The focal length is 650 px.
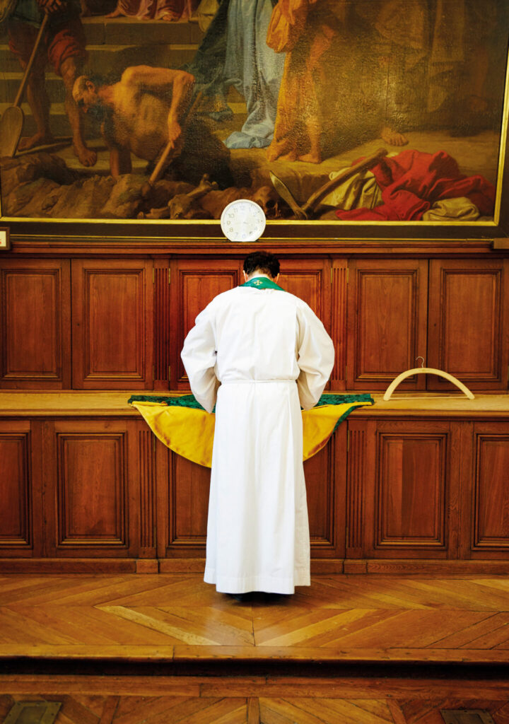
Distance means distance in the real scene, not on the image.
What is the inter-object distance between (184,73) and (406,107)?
1.60 meters

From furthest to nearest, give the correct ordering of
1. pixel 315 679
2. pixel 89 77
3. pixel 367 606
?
pixel 89 77, pixel 367 606, pixel 315 679

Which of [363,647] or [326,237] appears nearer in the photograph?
[363,647]

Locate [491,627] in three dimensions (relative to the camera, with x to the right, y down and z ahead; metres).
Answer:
(1.20, 1.35, 3.29)

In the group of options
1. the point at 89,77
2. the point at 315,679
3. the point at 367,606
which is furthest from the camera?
the point at 89,77

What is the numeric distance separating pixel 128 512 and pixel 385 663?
180 centimetres

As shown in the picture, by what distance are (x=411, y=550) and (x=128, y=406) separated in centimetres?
198

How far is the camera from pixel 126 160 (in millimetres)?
4711

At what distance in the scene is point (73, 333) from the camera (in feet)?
15.5

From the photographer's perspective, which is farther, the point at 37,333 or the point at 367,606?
the point at 37,333

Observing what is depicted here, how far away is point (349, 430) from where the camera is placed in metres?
3.99

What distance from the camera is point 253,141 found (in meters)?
4.71

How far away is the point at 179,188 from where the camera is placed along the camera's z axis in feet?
15.5

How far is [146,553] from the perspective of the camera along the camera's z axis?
4.05 metres

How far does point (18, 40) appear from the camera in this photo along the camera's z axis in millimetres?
4570

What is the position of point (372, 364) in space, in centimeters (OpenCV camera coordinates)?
(86, 2, 472)

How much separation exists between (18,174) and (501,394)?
12.5 ft

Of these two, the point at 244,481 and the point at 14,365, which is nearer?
the point at 244,481

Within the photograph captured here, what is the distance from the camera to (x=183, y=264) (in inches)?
184

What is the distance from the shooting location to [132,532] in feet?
13.2

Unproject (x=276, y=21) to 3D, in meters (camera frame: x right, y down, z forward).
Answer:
(0.15, -2.42, 4.61)

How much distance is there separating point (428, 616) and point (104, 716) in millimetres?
1708

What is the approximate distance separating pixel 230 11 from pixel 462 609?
417cm
